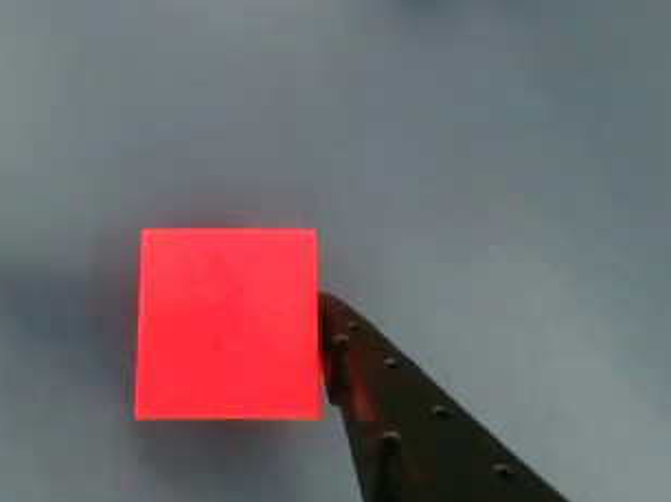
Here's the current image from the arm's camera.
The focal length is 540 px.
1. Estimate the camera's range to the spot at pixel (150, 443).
The spot at pixel (150, 443) sits 15.1 cm from the camera.
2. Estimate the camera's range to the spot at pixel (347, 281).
The spot at pixel (347, 281) sits 16.3 cm from the camera.
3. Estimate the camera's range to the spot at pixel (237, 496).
The spot at pixel (237, 496) sits 15.6 cm from the camera.
